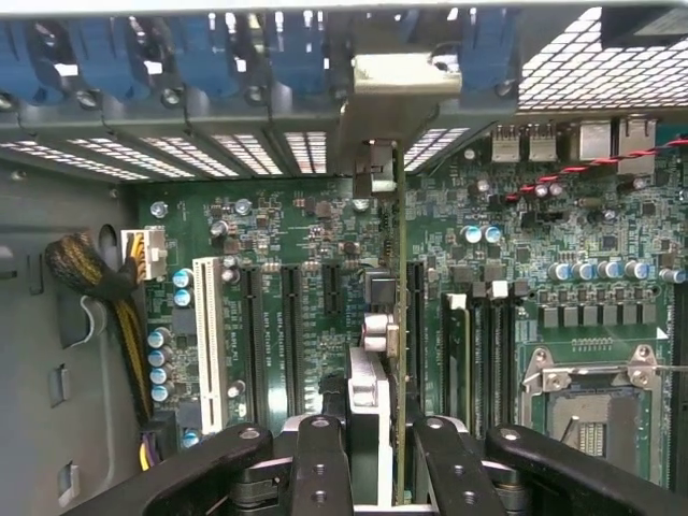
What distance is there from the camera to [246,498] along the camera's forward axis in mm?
92

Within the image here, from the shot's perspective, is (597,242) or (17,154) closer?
(17,154)

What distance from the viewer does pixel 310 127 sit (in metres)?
0.113

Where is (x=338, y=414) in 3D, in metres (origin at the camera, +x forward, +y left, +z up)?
(0.122, 0.001, -0.044)

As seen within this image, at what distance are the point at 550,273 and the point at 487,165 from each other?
6.4 centimetres

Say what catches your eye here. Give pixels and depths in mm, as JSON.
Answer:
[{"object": "gpu", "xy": [398, 356], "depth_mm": 126}, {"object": "green motherboard", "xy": [302, 226], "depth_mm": 213}, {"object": "CPU socket", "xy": [586, 399], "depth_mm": 222}]

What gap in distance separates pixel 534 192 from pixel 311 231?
114 millimetres

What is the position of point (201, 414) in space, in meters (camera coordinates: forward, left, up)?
(0.214, 0.072, -0.077)

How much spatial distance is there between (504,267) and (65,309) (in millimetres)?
199

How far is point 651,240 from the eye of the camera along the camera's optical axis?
0.720 ft

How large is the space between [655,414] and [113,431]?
275 millimetres

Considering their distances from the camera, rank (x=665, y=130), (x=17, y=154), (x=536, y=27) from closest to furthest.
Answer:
(x=536, y=27), (x=17, y=154), (x=665, y=130)

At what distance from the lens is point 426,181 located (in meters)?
0.214

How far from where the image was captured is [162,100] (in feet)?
0.331

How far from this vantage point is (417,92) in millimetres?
94

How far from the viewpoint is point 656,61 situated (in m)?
0.128

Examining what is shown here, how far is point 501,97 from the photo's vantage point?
0.105 m

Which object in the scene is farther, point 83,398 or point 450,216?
point 450,216
